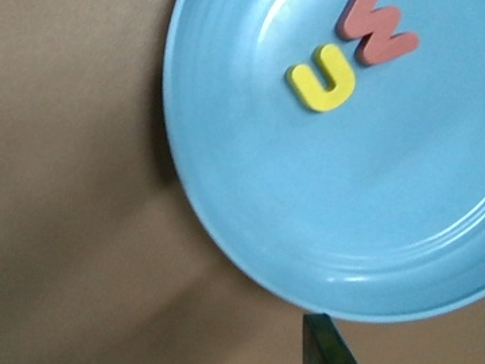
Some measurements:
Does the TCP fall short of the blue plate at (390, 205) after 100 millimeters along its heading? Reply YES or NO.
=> NO
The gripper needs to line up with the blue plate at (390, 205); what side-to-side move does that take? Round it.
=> Right by 0.10 meters
